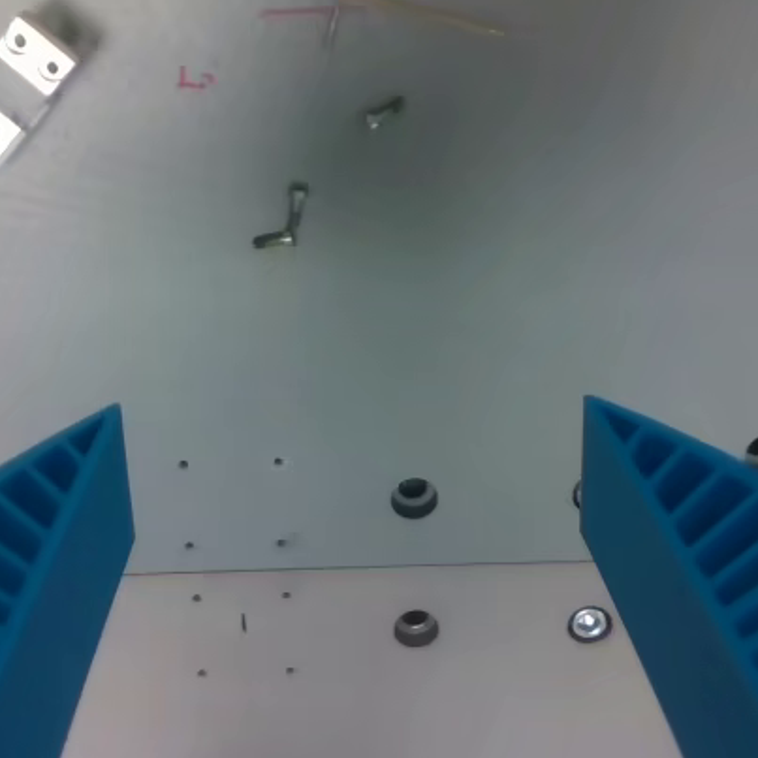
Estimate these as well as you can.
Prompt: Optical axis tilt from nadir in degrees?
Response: 24 degrees.

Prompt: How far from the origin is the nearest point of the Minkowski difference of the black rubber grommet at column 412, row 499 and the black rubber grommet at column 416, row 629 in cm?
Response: 4.3 centimetres.

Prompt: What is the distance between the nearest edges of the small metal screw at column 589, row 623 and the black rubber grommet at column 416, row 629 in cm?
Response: 5.4 centimetres.

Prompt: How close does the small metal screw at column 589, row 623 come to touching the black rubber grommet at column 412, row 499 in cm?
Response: 7.7 centimetres.

